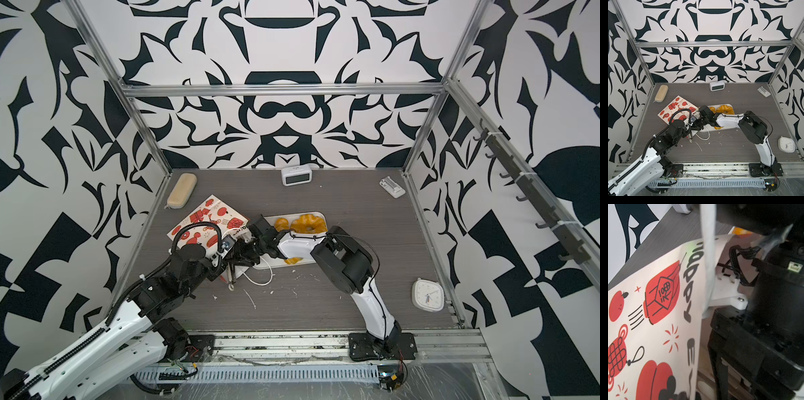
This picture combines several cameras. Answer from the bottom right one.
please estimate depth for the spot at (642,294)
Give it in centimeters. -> The camera is separated from the spot at (642,294) by 17.9 cm.
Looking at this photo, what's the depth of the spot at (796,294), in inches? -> The spot at (796,294) is at a depth of 4.3 in.
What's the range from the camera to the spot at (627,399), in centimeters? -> The spot at (627,399) is at a depth of 13.5 cm.
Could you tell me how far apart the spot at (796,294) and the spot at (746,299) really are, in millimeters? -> The distance of the spot at (796,294) from the spot at (746,299) is about 46 mm.
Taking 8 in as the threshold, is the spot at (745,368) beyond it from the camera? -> No.
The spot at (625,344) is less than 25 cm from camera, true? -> Yes.
